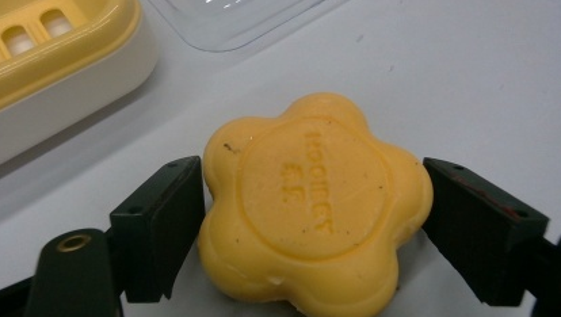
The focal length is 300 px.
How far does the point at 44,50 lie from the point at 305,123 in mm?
84

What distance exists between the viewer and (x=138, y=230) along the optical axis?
0.061 metres

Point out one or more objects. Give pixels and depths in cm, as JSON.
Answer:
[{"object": "lid", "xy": [232, 15], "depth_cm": 14.8}, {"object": "soap", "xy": [310, 203], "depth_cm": 7.1}, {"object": "dish", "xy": [61, 56], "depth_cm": 9.3}]

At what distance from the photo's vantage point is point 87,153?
116mm

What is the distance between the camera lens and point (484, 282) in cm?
6.6

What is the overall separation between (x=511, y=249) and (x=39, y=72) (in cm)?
13.5

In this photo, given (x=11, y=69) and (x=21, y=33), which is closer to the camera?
(x=11, y=69)

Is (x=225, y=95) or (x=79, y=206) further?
(x=225, y=95)

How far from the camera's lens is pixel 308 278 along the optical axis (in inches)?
2.62

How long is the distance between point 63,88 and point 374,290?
0.113m

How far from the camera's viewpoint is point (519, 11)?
0.482 feet

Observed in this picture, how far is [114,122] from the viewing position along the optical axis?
12.2cm

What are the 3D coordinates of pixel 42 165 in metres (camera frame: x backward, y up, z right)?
(-0.114, -0.003, -0.092)

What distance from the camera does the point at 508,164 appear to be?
112mm

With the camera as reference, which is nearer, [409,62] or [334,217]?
[334,217]

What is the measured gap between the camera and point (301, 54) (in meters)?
0.136

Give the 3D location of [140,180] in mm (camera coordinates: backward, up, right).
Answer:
(-111, -8, -53)

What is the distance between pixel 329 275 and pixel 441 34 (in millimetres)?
133
